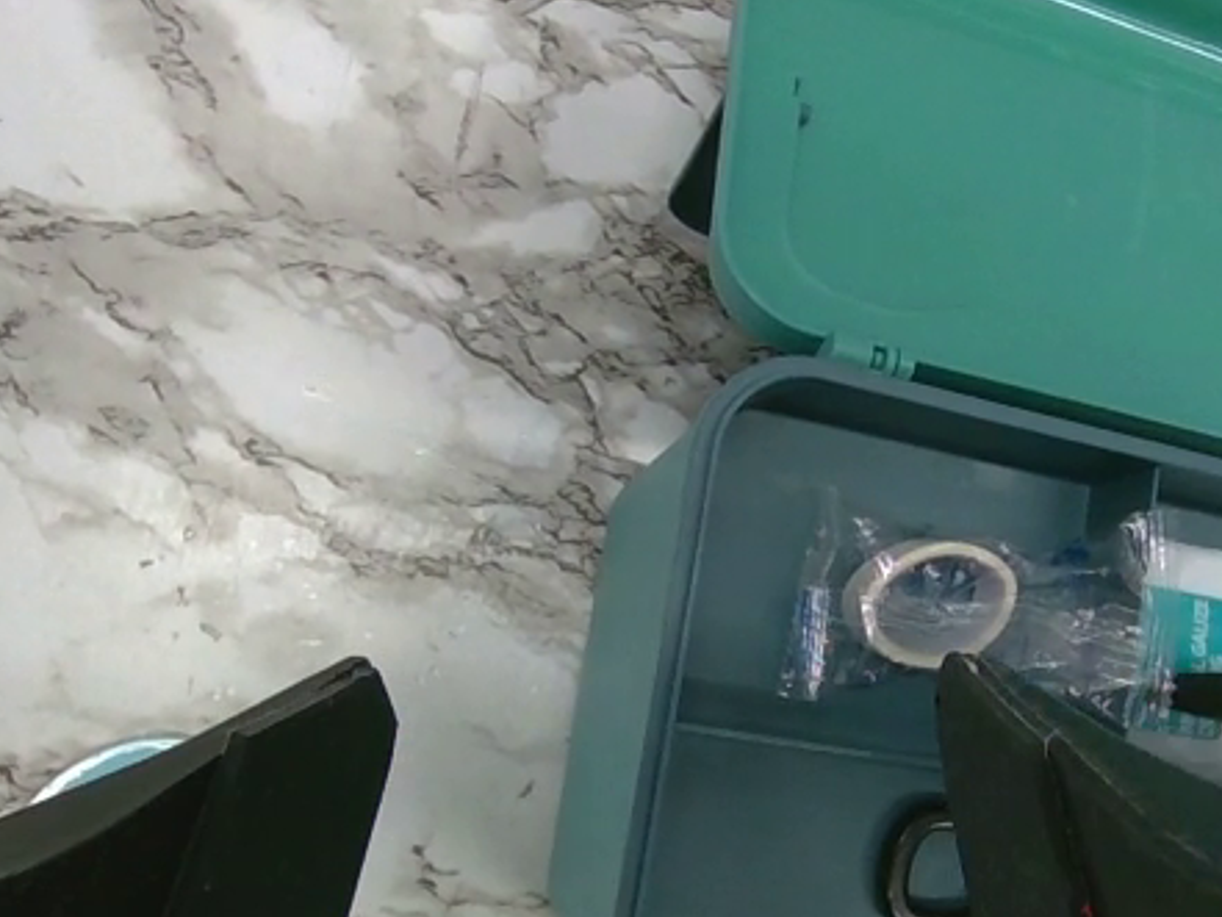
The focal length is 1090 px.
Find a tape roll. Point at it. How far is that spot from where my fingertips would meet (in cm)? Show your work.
Where the fingertips would meet: at (661, 678), depth: about 14.9 cm
Tape roll: at (915, 627), depth: about 23.9 cm
Ahead = object depth - fingertip depth = 23.9 - 14.9 = 9.0 cm
Right of the fingertips: about 5.2 cm
Down from the fingertips: about 0.0 cm
Distance = sqrt(ahead^2 + right^2 + down^2) = sqrt(9.0^2 + 5.2^2 + 0.0^2) = 10.4 cm
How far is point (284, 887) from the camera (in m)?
0.11
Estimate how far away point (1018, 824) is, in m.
0.11
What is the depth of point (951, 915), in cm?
24.7
